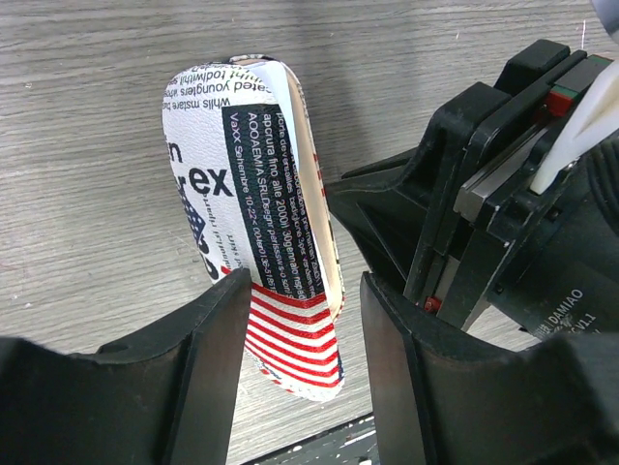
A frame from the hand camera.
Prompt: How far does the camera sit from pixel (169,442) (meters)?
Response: 0.069 meters

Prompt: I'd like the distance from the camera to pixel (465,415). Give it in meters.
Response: 0.056 meters

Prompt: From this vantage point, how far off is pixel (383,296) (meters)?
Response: 0.111 meters

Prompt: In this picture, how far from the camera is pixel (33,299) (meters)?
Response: 0.182 meters

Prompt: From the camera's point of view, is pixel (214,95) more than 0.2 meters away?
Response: no

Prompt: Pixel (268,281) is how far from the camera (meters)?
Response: 0.147 meters

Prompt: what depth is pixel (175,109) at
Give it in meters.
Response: 0.136 meters

